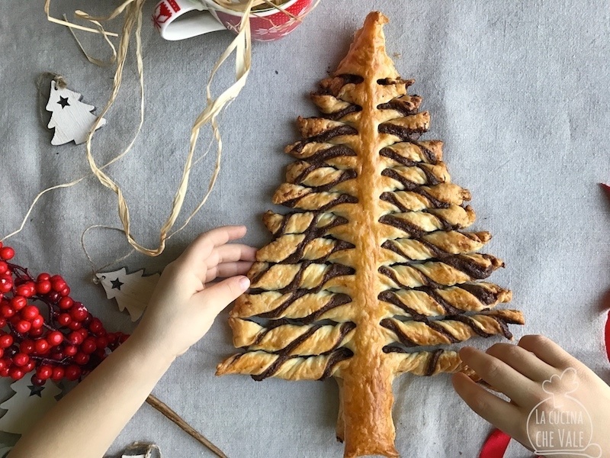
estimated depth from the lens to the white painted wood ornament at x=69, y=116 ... 0.725 meters
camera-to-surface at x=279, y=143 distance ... 0.723 meters
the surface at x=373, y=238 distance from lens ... 0.686 meters
